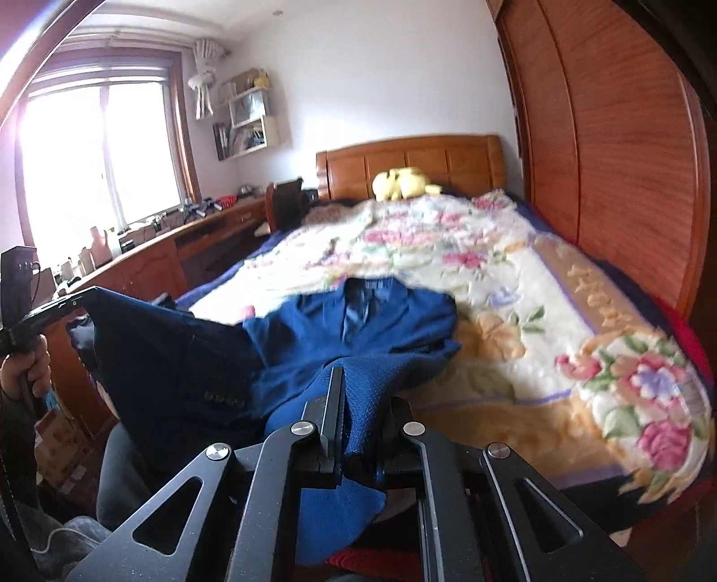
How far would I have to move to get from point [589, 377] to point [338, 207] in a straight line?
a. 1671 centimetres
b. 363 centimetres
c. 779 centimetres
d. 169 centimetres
d
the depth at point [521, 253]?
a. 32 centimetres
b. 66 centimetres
b
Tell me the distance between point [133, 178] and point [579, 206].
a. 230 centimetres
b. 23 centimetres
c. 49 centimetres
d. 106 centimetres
a
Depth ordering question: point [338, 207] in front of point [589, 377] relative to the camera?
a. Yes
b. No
b
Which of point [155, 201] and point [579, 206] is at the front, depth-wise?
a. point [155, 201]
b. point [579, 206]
b
